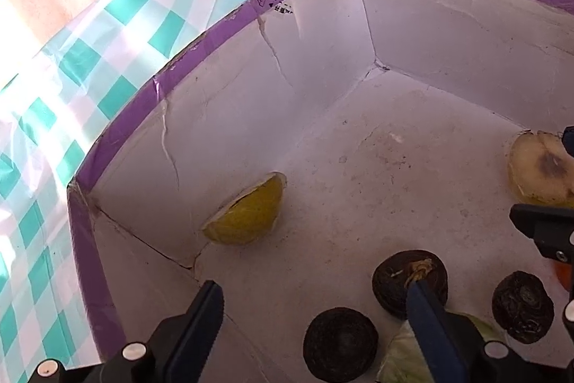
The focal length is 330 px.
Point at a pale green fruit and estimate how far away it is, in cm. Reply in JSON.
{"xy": [403, 380], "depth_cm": 13.0}
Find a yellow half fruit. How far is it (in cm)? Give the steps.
Position in the image: (246, 216)
Opposite edges: (214, 242), (284, 191)
Size in the image = sqrt((284 - 214)**2 + (242 - 191)**2) = 87 px
Actual size ~ 5.5 cm
Depth = focal length * actual size / size in the image = 330 * 5.5 / 87 = 20.9 cm
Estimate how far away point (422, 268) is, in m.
0.159
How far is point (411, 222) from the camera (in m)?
0.201
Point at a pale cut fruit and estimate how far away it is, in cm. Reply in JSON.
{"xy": [551, 173], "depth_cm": 15.3}
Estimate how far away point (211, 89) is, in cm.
18.9
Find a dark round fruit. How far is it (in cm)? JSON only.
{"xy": [341, 352], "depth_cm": 15.1}
